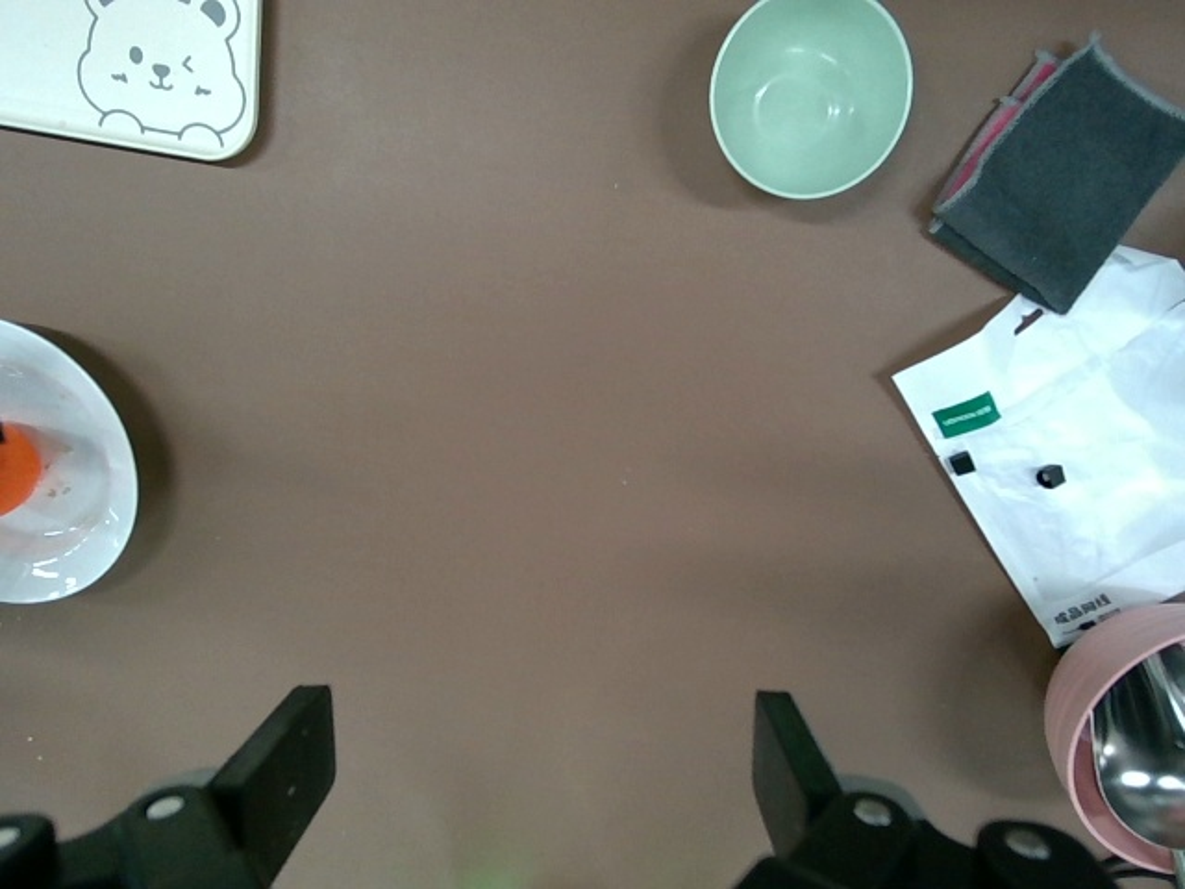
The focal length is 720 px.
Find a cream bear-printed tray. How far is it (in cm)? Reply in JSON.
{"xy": [150, 75], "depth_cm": 48.7}
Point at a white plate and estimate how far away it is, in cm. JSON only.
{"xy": [67, 532], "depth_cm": 56.4}
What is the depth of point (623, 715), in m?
0.598
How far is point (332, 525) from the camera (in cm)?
56.7
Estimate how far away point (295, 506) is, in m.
0.565
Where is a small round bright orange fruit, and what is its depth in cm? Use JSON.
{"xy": [19, 452], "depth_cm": 53.1}
